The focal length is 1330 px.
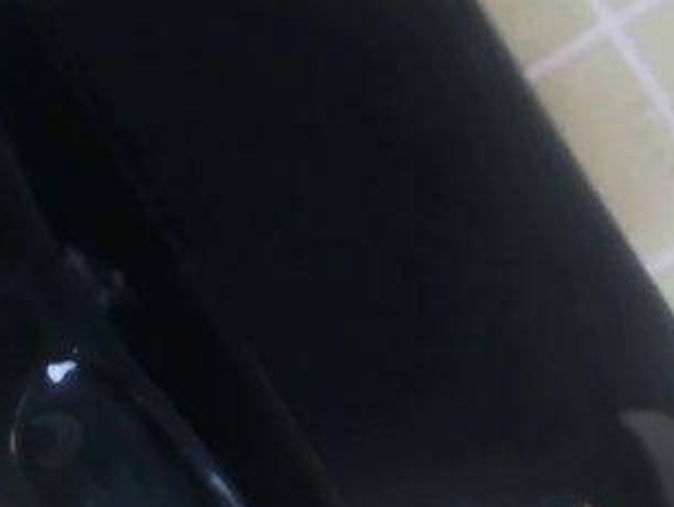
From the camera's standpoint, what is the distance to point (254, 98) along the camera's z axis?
244 millimetres

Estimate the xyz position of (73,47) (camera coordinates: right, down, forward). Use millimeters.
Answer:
(-49, -39, 249)

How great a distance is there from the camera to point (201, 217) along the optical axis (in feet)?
0.81

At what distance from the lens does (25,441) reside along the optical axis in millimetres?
249

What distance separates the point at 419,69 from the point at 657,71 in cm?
7.7

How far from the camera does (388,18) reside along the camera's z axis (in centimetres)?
24.0

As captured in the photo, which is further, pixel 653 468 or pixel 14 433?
pixel 14 433

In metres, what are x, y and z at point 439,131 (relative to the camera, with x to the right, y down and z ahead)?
(0.018, -0.022, 0.240)

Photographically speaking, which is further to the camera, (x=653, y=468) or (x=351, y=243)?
(x=351, y=243)

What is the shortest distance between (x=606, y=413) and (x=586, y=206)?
0.04 metres

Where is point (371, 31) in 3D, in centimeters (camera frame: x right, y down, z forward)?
(0.6, -3.9, 24.0)

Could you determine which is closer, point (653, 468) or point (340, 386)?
point (653, 468)

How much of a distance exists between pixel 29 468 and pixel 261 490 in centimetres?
4.4

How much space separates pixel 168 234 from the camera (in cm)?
25.0

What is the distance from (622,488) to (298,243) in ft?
0.47

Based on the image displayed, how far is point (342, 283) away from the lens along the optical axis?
245 mm

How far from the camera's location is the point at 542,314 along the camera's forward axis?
0.24m

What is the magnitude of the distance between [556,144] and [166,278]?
0.247 ft

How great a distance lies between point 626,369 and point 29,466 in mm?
110

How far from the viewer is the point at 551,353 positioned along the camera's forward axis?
241 millimetres

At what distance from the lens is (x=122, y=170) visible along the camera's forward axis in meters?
0.25
